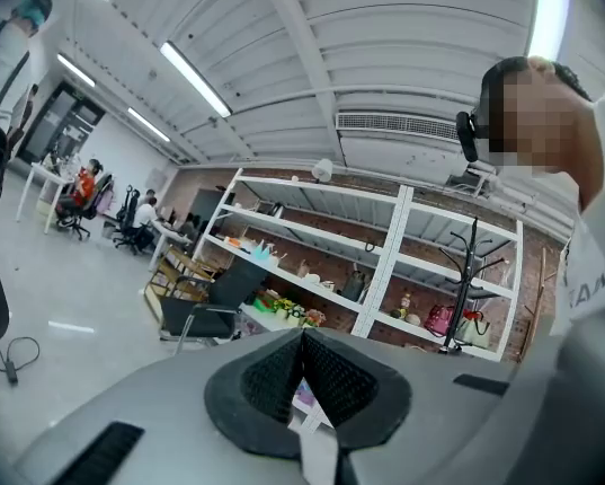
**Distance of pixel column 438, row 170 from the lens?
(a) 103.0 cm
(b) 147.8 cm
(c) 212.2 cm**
(b) 147.8 cm

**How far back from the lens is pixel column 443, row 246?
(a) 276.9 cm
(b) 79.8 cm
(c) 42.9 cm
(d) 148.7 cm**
(d) 148.7 cm

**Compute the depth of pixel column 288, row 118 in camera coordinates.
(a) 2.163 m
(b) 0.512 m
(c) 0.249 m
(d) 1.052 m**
(a) 2.163 m

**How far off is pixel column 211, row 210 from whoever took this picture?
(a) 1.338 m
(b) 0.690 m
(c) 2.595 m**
(c) 2.595 m

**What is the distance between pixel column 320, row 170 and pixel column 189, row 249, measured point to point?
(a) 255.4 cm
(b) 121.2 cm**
(a) 255.4 cm

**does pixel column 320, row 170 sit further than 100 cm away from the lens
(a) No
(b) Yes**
(b) Yes

